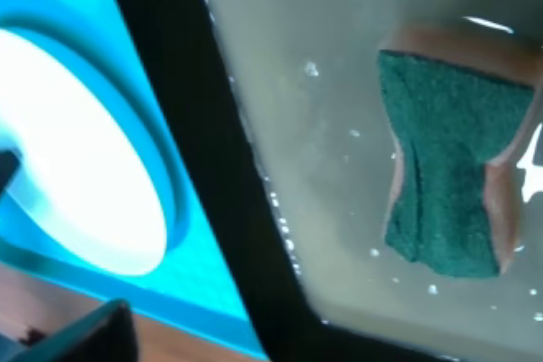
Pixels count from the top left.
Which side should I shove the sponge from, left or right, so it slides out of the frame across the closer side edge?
left

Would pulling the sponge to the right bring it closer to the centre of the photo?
no

